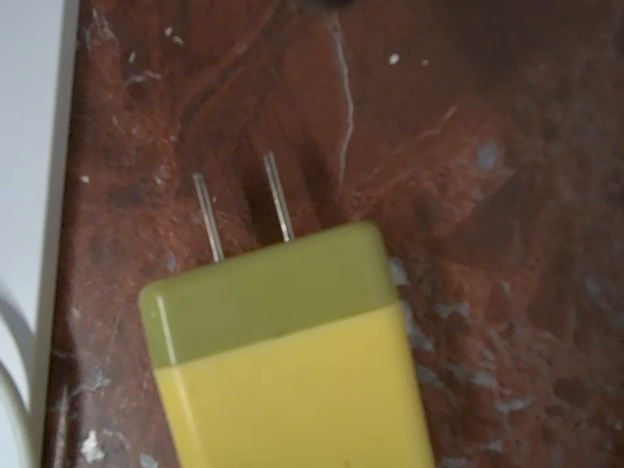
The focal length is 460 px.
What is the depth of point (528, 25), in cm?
9.5
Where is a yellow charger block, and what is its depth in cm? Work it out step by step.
Pixel: (274, 332)
Opposite edges: (170, 429), (412, 362)
Size in pixels = √((412 - 170)² + (429 - 362)²) = 251 px
Real size ≈ 3.9 cm
Distance from the camera = focal length · real size / size in pixels = 460 · 3.9 / 251 = 7.1 cm
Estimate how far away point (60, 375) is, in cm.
10.1
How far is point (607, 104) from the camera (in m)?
0.09
